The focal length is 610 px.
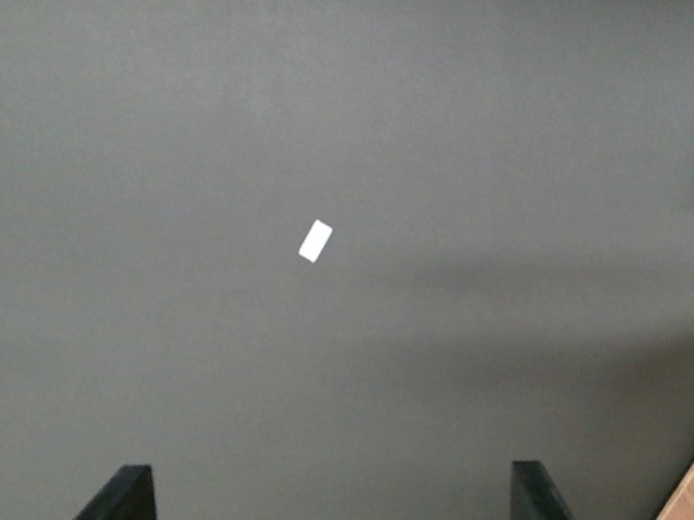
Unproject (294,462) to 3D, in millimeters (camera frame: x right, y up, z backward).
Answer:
(-54, -208, -625)

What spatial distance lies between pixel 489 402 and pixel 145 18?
0.472 meters

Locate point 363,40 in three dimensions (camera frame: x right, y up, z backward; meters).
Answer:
(0.014, 0.186, -0.521)

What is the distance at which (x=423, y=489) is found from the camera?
0.629 metres

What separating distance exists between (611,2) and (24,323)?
604mm

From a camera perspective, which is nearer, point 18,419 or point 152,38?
point 152,38

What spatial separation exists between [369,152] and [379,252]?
0.093 meters

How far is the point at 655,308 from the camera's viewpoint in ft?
1.866

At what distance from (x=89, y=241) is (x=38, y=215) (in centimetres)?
5.0

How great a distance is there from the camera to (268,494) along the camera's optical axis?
63.7cm

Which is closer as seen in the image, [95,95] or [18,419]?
[95,95]

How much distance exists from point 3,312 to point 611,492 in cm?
63.6

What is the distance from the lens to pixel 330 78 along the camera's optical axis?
530 mm

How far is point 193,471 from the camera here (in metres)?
0.632

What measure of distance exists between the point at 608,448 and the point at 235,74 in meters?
0.514

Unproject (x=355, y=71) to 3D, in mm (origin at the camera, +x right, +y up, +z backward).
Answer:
(8, 162, -528)

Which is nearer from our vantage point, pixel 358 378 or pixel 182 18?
pixel 182 18

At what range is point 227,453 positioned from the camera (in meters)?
0.625

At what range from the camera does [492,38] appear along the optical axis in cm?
51.7

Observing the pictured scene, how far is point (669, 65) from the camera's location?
0.513 m

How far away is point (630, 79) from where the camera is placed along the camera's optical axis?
0.518 m
